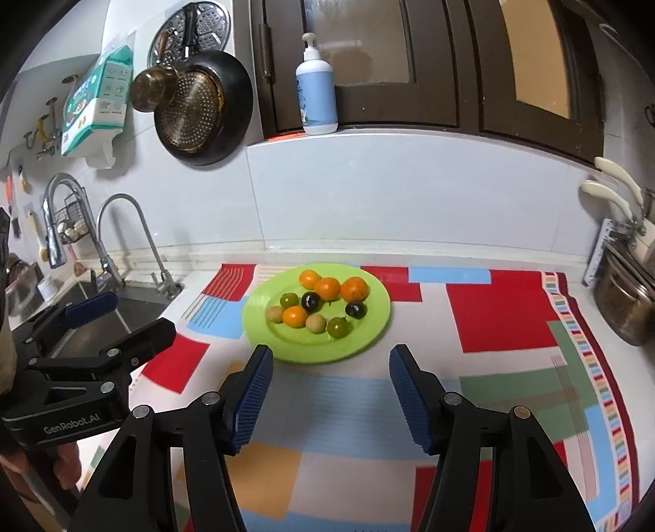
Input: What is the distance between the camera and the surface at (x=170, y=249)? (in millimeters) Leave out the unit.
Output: 532
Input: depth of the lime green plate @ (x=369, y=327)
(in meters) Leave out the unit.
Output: 0.323
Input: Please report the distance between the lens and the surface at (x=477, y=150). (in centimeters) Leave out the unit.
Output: 30.6
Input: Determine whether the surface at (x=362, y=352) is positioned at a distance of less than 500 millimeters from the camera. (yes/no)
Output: Yes
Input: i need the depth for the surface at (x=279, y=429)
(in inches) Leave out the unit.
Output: 9.0
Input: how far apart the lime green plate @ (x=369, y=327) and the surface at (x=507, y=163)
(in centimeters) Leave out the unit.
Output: 34.6
